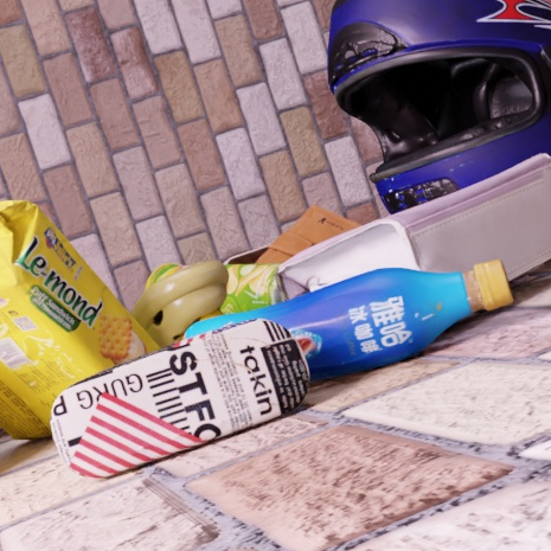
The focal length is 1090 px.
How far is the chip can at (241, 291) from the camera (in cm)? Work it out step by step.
Opposite edges: (146, 288), (279, 286)
Physical span across the line of sight ≈ 14.5 cm
Apparent span = √((279 - 146)² + (288 - 286)²) = 133 px
Distance = focal length · physical span / apparent span = 1090 · 14.5 / 133 = 118.8 cm
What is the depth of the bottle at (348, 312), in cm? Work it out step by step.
Opposite edges: (187, 341), (511, 294)
Physical span across the line of sight ≈ 22.0 cm
Apparent span = √((511 - 187)² + (341 - 294)²) = 327 px
Distance = focal length · physical span / apparent span = 1090 · 22.0 / 327 = 73.3 cm
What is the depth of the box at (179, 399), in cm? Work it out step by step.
Opposite edges: (55, 444), (305, 353)
Physical span across the line of sight ≈ 16.8 cm
Apparent span = √((305 - 55)² + (444 - 353)²) = 266 px
Distance = focal length · physical span / apparent span = 1090 · 16.8 / 266 = 68.8 cm
